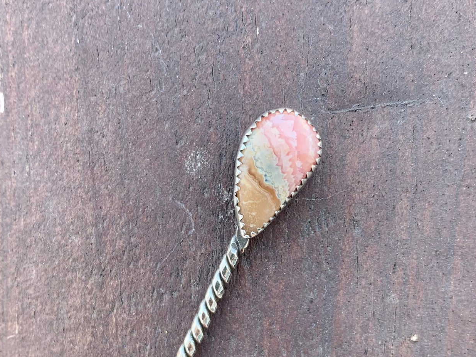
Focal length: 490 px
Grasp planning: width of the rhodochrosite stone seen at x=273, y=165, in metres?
0.012 metres
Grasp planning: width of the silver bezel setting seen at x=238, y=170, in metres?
0.013 metres
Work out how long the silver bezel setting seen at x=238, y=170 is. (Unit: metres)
0.024 metres
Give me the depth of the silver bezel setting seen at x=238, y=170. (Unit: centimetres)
8.6 centimetres
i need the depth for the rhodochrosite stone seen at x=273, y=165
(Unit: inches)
3.3 inches
